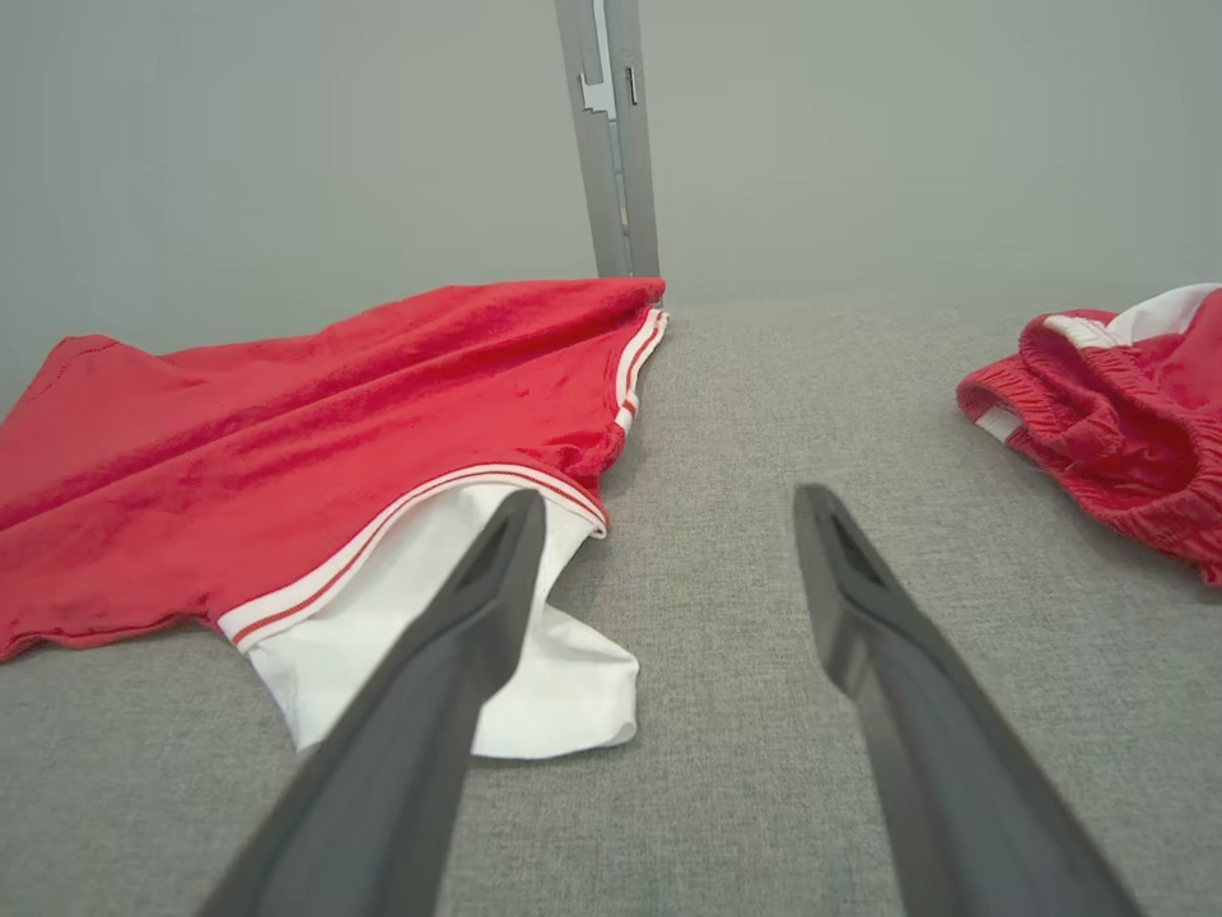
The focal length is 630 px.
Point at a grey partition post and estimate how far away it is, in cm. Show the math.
Location: (621, 240)
Endpoints: (577, 141), (647, 133)
Span in pixels = sqrt((647 - 577)**2 + (141 - 133)**2) = 70 px
Real span ~ 7.6 cm
Distance from the camera = focal length * real span / span in pixels = 630 * 7.6 / 70 = 68.4 cm
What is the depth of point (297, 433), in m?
0.32
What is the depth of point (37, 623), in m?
0.24
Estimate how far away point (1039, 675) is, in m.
0.19
